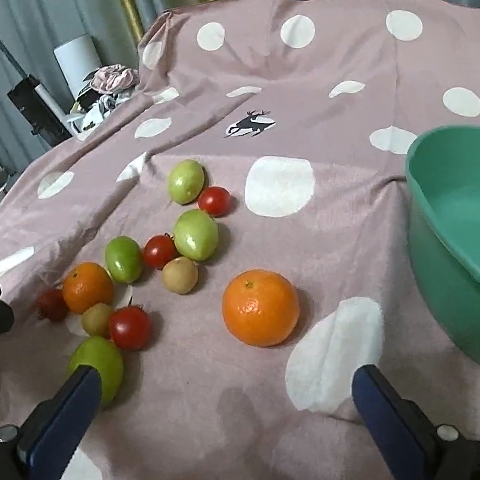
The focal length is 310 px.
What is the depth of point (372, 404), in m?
0.09
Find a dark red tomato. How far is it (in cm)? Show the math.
Pixel: (130, 323)
Edges: (129, 305), (129, 350)
Apparent span = 350 - 305 = 45 px
Real span ≈ 3.0 cm
Distance = focal length * real span / apparent span = 310 * 3.0 / 45 = 20.7 cm
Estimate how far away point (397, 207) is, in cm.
19.8
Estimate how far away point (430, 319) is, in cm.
16.7
